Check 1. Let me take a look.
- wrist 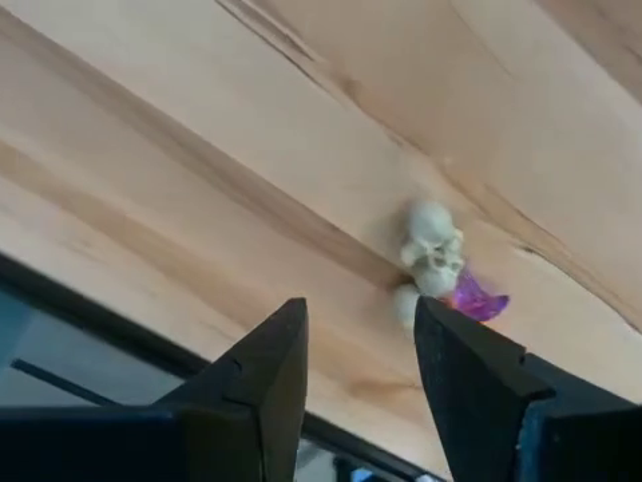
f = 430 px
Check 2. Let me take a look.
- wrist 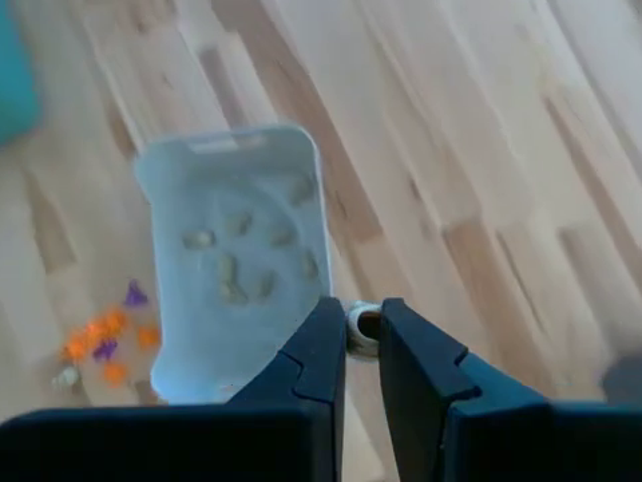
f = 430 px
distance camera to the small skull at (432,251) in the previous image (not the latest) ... 15.4 centimetres
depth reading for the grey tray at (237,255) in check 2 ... 39.3 centimetres
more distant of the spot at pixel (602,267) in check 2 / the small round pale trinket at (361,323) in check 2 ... the spot at pixel (602,267) in check 2
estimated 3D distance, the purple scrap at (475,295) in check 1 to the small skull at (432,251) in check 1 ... 2.7 centimetres
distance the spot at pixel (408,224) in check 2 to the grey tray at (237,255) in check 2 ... 15.6 centimetres
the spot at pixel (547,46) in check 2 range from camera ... 38.8 centimetres
